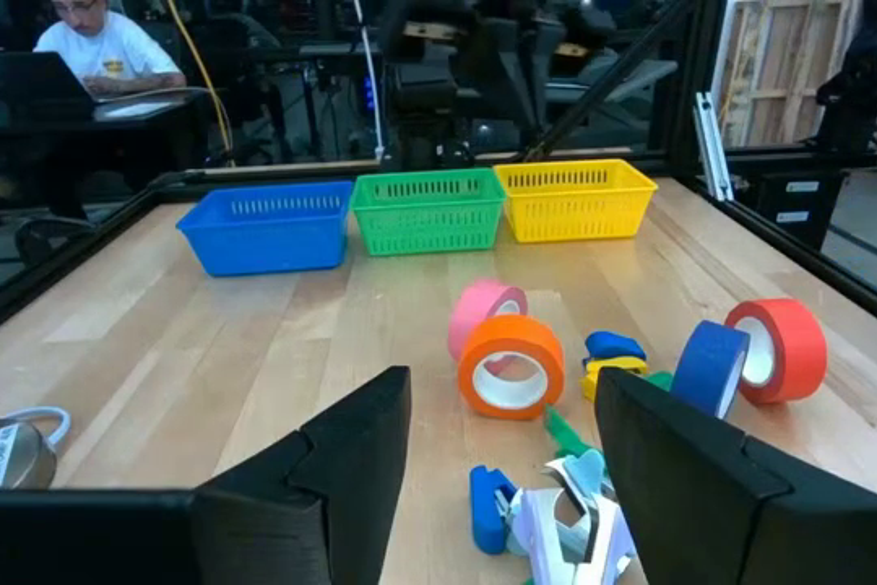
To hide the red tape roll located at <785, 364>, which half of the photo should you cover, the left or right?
Right.
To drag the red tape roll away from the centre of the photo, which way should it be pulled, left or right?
Right.
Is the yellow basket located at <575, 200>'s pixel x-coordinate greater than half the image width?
Yes.
